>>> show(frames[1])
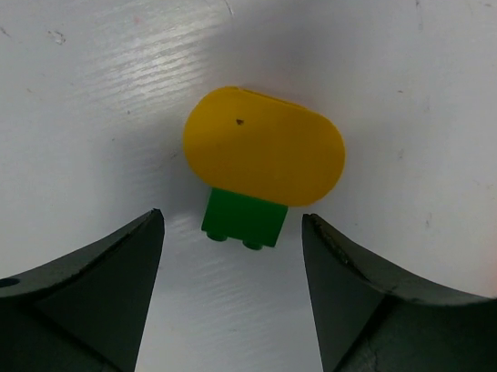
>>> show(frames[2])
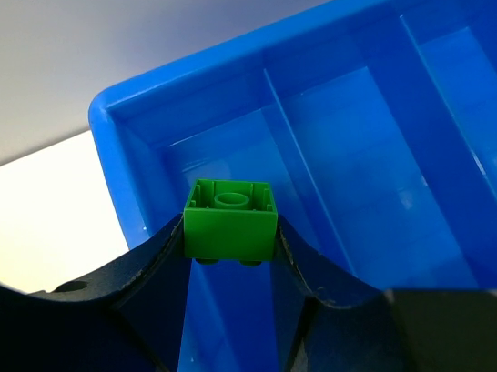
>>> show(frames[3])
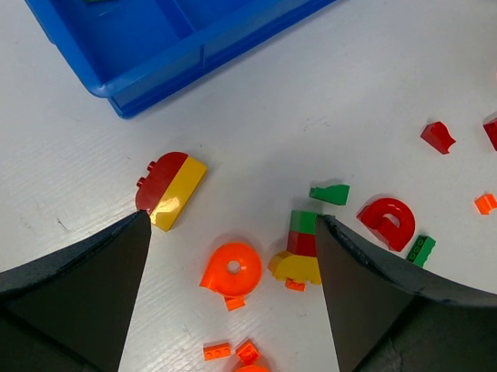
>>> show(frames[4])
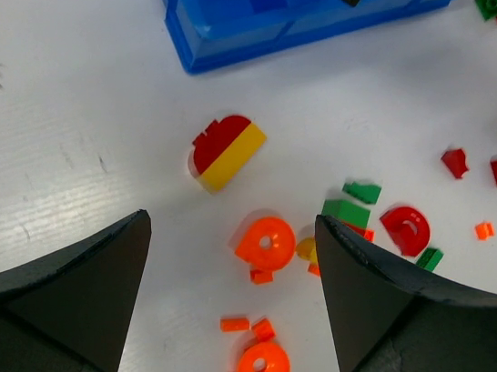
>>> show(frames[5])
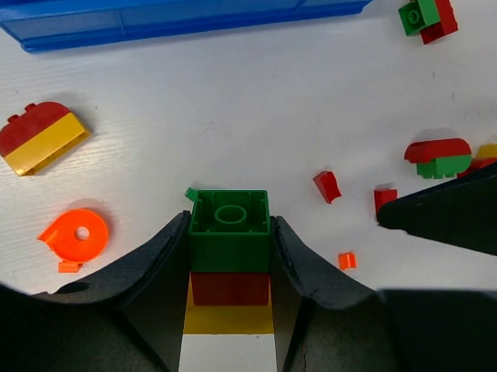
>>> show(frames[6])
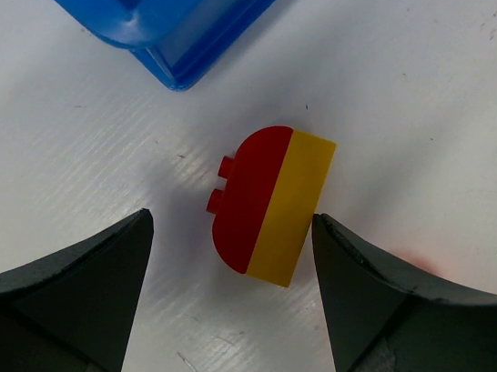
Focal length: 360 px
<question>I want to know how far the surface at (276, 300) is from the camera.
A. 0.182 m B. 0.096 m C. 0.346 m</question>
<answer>A. 0.182 m</answer>
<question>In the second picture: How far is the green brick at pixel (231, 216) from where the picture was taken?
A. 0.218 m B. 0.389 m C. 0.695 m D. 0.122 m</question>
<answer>D. 0.122 m</answer>
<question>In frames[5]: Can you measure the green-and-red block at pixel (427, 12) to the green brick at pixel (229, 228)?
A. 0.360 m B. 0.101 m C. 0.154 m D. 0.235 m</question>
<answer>A. 0.360 m</answer>
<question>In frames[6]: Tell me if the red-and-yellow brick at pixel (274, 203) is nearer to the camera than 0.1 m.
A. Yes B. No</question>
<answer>B. No</answer>
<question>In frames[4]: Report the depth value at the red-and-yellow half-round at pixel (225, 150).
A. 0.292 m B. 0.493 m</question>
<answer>A. 0.292 m</answer>
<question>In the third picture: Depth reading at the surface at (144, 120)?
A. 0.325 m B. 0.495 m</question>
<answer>A. 0.325 m</answer>
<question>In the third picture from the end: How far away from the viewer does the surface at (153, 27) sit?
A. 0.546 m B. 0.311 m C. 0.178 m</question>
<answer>B. 0.311 m</answer>
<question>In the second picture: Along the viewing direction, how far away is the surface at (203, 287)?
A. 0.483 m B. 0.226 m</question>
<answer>B. 0.226 m</answer>
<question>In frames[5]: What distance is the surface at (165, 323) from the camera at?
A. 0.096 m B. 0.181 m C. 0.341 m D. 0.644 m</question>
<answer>A. 0.096 m</answer>
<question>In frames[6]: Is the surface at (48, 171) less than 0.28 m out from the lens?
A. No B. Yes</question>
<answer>B. Yes</answer>
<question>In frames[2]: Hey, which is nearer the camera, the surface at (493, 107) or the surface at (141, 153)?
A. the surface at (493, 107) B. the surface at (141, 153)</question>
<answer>B. the surface at (141, 153)</answer>
